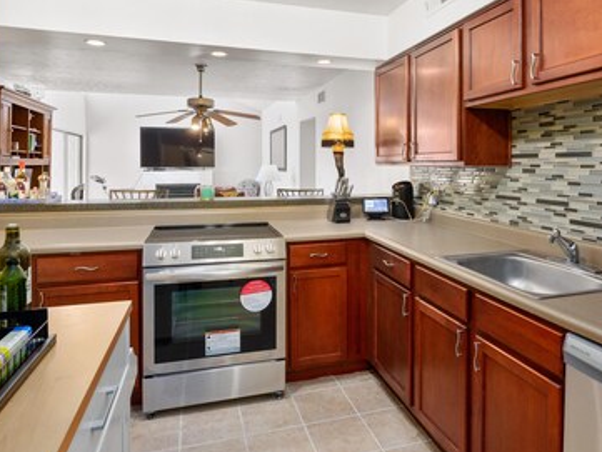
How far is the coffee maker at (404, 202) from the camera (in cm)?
318.4
